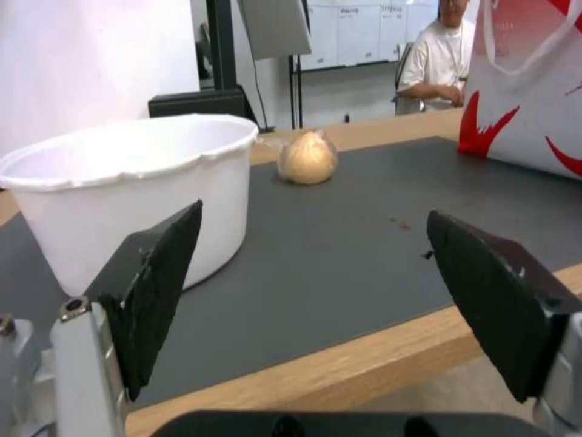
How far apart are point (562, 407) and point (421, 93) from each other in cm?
225.1

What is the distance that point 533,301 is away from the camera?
0.239 feet

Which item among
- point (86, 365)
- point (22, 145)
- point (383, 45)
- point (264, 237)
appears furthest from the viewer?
point (383, 45)

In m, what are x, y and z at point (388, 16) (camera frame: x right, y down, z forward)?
(0.997, -1.547, 2.954)

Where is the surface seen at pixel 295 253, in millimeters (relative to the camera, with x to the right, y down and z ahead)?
(6, 26, 302)

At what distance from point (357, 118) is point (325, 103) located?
0.413m

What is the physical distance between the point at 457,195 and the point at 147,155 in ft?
1.363

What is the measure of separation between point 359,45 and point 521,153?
109.00 inches

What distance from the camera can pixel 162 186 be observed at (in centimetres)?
21.2

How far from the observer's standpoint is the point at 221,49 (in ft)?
2.762

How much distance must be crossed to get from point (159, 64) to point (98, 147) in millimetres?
404

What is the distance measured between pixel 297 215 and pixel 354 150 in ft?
0.926

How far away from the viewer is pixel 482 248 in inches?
3.55

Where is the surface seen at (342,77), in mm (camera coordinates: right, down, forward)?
(549, -1120, 3079)

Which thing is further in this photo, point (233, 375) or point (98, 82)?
point (98, 82)

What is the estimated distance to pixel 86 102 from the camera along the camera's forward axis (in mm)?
672

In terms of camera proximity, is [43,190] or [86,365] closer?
[86,365]

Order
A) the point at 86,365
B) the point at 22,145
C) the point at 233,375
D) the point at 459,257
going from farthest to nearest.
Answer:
the point at 22,145 → the point at 233,375 → the point at 459,257 → the point at 86,365

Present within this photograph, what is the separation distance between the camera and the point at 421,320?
0.221 m

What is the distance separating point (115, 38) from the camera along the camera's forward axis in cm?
65.5

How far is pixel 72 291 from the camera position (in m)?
0.246

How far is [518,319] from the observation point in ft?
0.256

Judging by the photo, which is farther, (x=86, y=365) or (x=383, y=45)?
(x=383, y=45)
